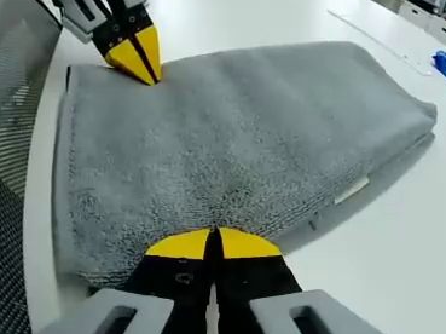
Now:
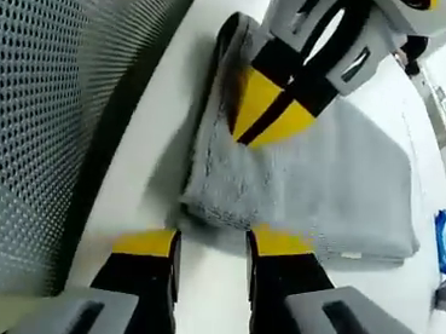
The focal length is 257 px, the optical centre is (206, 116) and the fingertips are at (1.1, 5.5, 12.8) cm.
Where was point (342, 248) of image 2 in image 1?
[335, 193]
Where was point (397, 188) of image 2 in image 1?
[365, 76]
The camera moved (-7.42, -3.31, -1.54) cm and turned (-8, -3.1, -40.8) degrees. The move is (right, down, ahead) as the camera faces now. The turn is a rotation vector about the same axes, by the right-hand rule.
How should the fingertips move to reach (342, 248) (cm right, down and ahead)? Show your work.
In image 1: (335, 193)
Lens distortion: too large to triangulate
Depth by eye ≈ 16.2 cm
Right of the camera ≈ 10.8 cm
Down from the camera ≈ 10.5 cm
Offset = (right, down, depth) − fingertips = (10.8, 10.5, 16.2) − (1.1, 5.5, 12.8) = (9.7, 5.0, 3.4) cm
Between the fingers? no
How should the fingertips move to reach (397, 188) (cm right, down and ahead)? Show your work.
In image 1: (365, 76)
Lens distortion: too large to triangulate
Depth by eye ≈ 24.7 cm
Right of the camera ≈ 24.0 cm
Down from the camera ≈ 9.1 cm
Offset = (right, down, depth) − fingertips = (24.0, 9.1, 24.7) − (1.1, 5.5, 12.8) = (22.9, 3.6, 11.9) cm
Between the fingers? no
